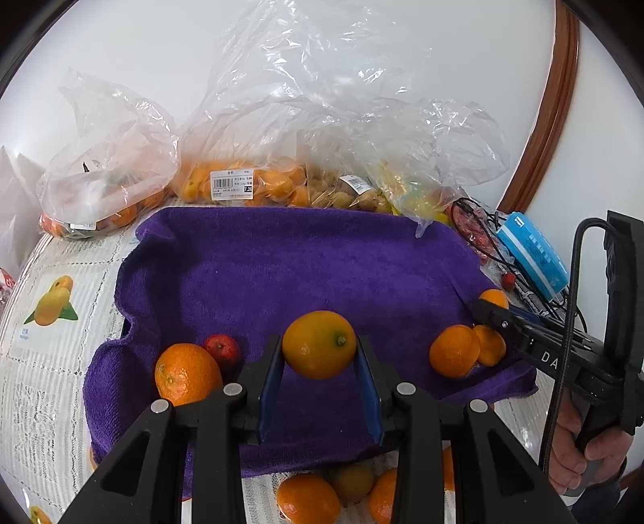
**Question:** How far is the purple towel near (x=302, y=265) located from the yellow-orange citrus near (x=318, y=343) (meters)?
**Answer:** 0.137 meters

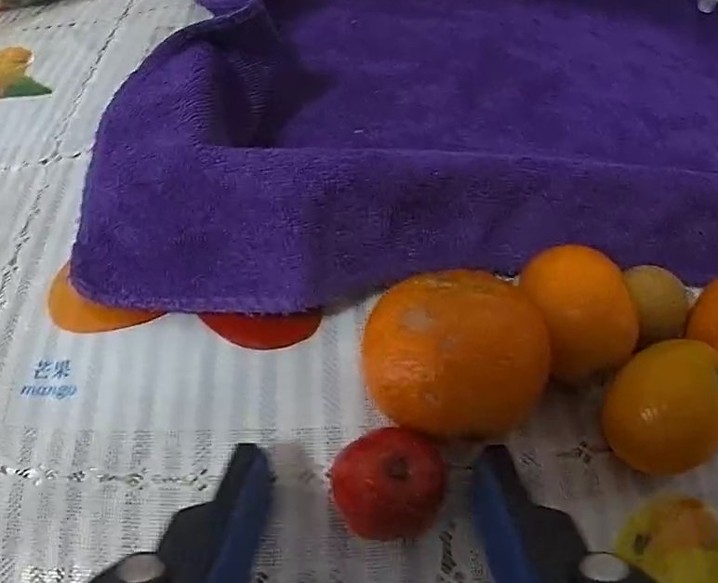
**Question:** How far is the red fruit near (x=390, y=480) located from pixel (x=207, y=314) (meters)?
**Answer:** 0.071 meters

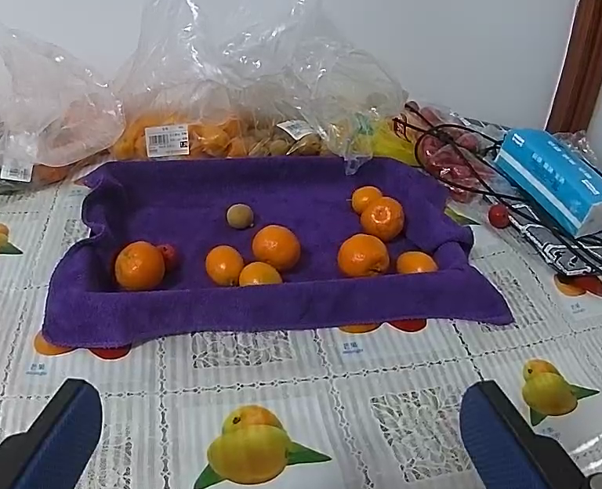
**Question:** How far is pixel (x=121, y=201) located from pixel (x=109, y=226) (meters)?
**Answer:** 0.054 meters

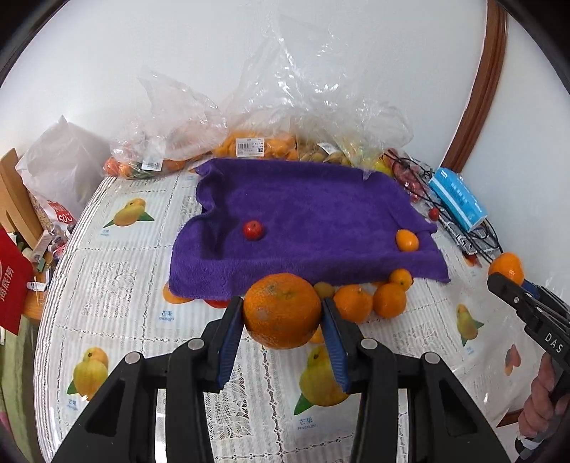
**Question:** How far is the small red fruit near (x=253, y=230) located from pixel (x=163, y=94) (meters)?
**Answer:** 0.246 meters

